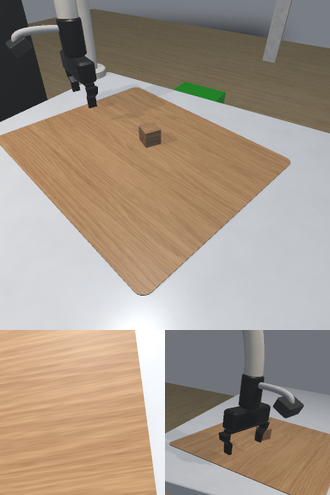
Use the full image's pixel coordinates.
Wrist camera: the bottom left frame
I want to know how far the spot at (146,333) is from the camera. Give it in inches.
Approx. 6.2 in.
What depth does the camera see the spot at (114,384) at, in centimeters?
Approx. 16.7 cm.
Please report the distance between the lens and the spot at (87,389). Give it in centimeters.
Approx. 16.9 cm.
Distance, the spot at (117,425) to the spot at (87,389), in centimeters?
Approx. 2.8 cm.
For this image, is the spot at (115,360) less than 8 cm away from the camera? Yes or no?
No.
